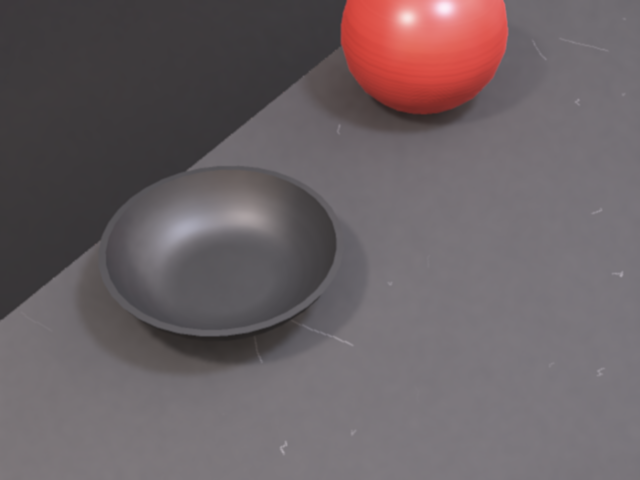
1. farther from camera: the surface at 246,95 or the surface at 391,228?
The surface at 246,95.
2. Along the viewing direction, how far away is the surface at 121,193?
~67.7 centimeters.
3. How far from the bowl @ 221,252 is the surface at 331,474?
~12.1 centimeters.
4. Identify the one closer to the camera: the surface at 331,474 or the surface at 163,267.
The surface at 331,474.
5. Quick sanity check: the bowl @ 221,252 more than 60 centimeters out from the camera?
No.
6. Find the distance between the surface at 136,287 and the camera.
~40.3 centimeters.
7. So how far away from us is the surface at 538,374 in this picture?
~38.2 centimeters.
